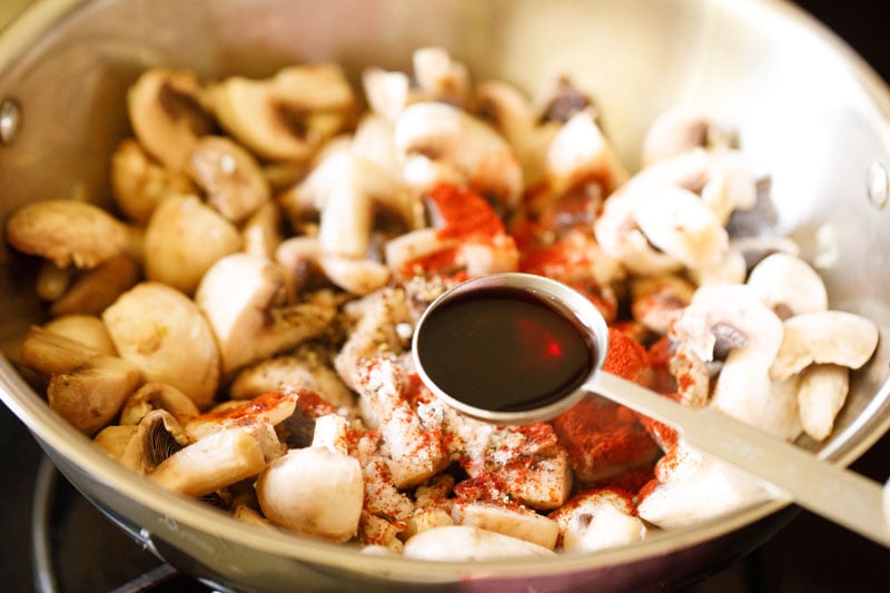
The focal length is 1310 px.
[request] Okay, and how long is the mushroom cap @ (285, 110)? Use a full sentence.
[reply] The real-world length of the mushroom cap @ (285, 110) comes to approximately 4.2 cm.
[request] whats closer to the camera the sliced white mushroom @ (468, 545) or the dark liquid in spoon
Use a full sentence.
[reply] Of the sliced white mushroom @ (468, 545) and the dark liquid in spoon, nearest the camera position is the sliced white mushroom.
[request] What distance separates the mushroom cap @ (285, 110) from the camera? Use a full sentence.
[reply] The distance from the camera to the mushroom cap @ (285, 110) is 40.3 cm.
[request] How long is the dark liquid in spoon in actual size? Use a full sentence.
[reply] The estimated length of the dark liquid in spoon is 4.4 cm.
